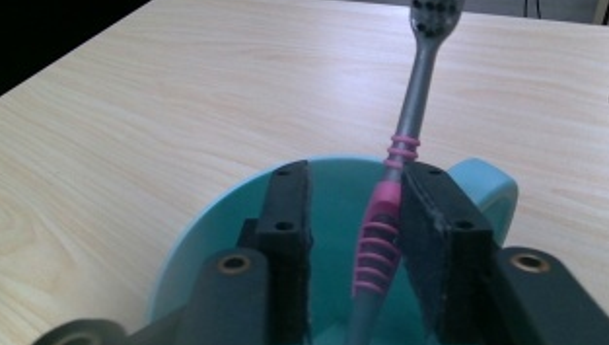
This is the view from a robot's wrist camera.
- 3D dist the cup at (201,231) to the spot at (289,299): 0.059 meters.
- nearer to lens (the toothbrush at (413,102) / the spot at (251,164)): The toothbrush at (413,102).
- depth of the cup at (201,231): 0.128 meters.
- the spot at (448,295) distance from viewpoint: 0.074 meters.
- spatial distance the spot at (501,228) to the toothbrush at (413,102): 0.061 meters.
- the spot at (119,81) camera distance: 0.422 meters.
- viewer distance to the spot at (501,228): 0.132 meters.
